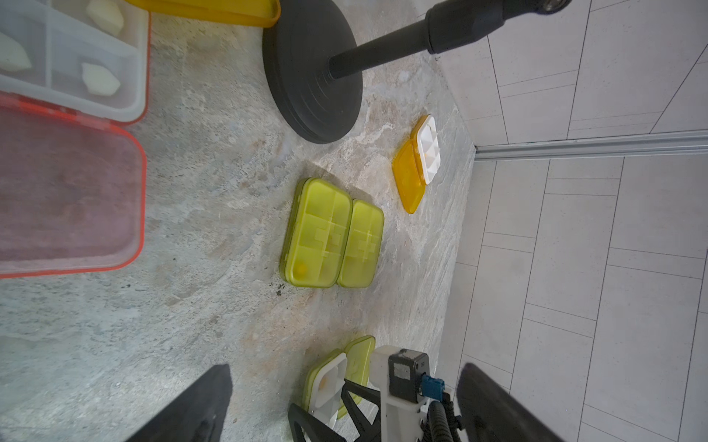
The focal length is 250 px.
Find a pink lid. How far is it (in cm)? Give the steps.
Position in the image: (72, 163)
Endpoints: (73, 115), (73, 272)
Size in pixels = 272 - 115 = 157 px
Real size ≈ 7.2 cm
Depth = focal length * real size / size in pixels = 250 * 7.2 / 157 = 11.5 cm
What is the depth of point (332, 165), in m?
0.261
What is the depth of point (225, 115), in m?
0.172
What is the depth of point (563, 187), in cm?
58.2
